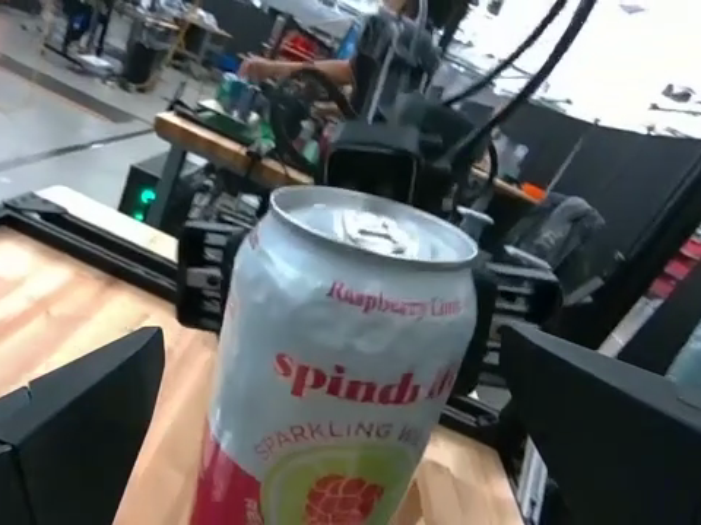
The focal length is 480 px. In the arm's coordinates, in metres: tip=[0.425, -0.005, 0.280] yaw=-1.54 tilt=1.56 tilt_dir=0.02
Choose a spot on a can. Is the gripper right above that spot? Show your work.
Can: pixel (351, 363)
Going straight down, the gripper lands: below the image
Error right in the image ≈ 0.002 m
Error up in the image ≈ -0.009 m (as if seen from straight overhead; perspective puts the point's pixel above the landing spot)
Image right, in the arm's axes = (cos(yaw), sin(yaw)) = (cos(-1.54), sin(-1.54)) = (0.031, -1.000)
Image up, in the arm's axes = (-sin(yaw), cos(yaw)) = (1.000, 0.031)
Move = error right × image right + error up × image up = 0.002 × (0.031, -1.000) + (-0.009) × (1.000, 0.031) = (-0.009, -0.002) m
Goal = tip + move = (0.425, -0.005) + (-0.009, -0.002) = (0.416, -0.007) m
Distance to move = √((-0.009)² + (-0.002)²) = 0.009 m
Lined up (within 0.02 m)? 0.009 < 0.02, so yes
